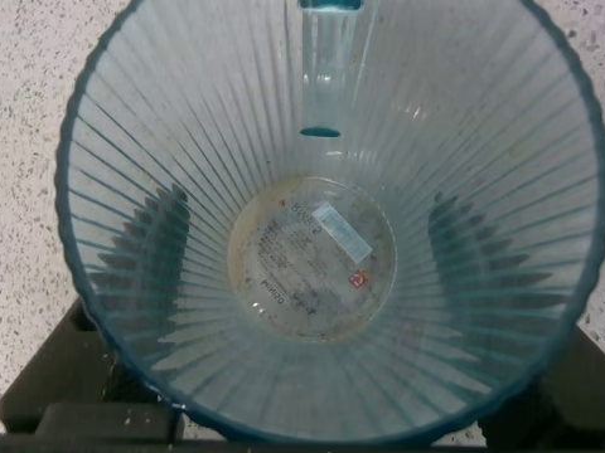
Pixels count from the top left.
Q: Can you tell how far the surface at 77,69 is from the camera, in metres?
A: 0.240 metres.
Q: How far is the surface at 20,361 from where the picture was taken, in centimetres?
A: 23.0 centimetres.
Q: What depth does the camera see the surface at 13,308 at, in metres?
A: 0.236 metres.
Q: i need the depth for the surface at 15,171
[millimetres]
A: 248 millimetres.
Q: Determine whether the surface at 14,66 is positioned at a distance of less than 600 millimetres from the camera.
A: Yes.
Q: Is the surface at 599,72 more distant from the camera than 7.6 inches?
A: No.
